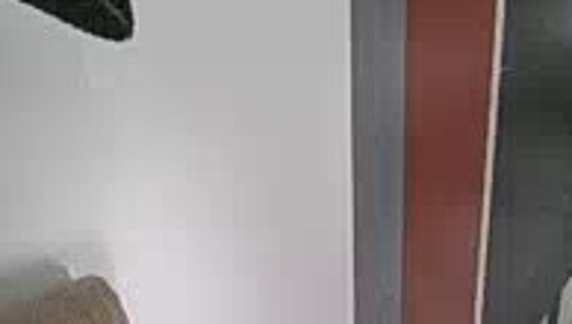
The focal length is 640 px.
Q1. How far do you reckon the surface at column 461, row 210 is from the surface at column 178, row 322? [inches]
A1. 106.7 inches

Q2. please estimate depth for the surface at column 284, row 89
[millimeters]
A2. 425 millimeters

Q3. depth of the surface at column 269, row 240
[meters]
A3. 0.441 meters

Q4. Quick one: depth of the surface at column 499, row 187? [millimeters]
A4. 3323 millimeters

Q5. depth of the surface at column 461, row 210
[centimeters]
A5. 294.2 centimeters

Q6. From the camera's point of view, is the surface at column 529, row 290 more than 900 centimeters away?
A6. No

